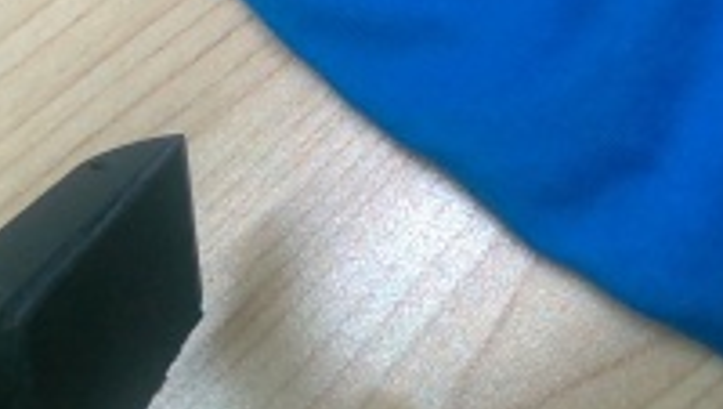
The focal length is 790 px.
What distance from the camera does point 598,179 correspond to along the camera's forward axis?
0.352ft

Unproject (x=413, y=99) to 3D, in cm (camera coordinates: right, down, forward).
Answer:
(0.8, -1.5, 11.5)

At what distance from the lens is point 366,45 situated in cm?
11.8

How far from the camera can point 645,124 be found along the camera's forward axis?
0.108 m

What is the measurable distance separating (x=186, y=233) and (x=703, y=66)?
7.5 centimetres

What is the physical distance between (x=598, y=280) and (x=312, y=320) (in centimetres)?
3.9

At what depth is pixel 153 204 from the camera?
8.3cm

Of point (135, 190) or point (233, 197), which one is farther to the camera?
point (233, 197)

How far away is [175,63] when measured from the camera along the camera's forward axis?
0.414 feet

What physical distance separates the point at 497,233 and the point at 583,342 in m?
0.019

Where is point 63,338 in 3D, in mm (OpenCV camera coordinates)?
(-24, 11, 69)

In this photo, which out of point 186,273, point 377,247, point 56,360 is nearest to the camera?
point 56,360

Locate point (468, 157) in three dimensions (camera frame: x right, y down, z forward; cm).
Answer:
(1.5, -0.7, 11.1)

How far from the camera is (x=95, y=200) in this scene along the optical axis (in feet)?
0.254

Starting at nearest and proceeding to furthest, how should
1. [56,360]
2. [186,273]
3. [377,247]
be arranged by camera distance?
[56,360], [186,273], [377,247]

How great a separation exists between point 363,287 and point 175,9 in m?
0.056

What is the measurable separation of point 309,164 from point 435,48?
0.084 feet

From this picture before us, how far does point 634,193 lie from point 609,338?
20mm

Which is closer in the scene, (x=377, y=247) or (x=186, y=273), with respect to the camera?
(x=186, y=273)

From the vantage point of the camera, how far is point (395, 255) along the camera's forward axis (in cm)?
11.2

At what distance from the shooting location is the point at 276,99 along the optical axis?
122 mm

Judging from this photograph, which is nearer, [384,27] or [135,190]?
[135,190]

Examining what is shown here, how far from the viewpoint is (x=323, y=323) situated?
11.1 centimetres
